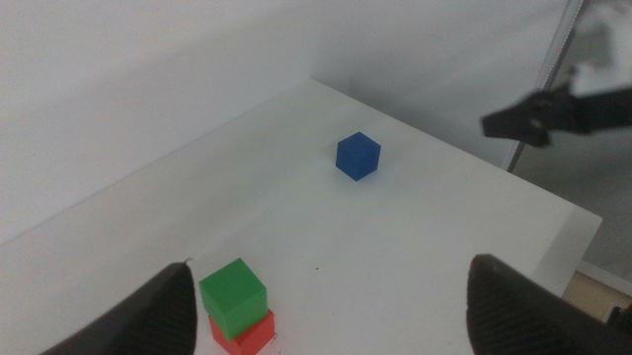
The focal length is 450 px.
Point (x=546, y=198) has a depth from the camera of 69.5 centimeters.
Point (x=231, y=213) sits 66.7 centimeters from the camera.
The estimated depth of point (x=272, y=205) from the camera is 67.9 centimeters.
